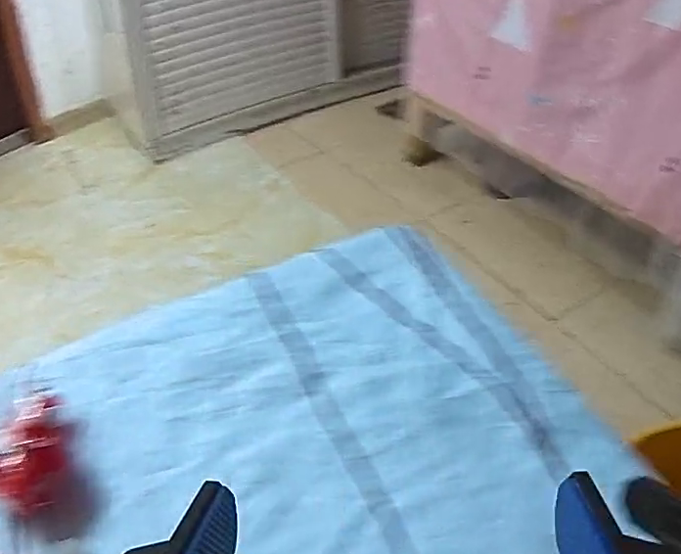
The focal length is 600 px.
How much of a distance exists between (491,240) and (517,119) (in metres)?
0.33

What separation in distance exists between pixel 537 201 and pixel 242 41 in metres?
1.09

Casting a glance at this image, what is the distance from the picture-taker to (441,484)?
0.807 feet

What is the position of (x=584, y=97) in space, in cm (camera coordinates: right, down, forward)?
(54.8, -42.4, 125.8)

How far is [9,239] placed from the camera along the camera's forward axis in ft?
5.59

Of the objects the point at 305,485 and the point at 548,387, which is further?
the point at 548,387

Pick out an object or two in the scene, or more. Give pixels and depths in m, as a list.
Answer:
- red wrapper (29,456): 0.229 m

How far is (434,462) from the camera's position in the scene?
0.835 feet

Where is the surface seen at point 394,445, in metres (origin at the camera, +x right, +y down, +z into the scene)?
(0.024, 0.076, 0.262)

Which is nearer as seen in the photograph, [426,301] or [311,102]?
[426,301]

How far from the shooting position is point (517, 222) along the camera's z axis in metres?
1.63

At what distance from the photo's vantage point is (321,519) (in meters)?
0.24

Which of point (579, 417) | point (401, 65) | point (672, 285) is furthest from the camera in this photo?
point (401, 65)

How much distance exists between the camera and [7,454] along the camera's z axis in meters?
0.23

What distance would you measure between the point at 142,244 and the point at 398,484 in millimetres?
1514

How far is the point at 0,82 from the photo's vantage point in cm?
202.9

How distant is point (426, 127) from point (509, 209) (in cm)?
36.3

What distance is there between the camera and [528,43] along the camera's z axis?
132.1 centimetres
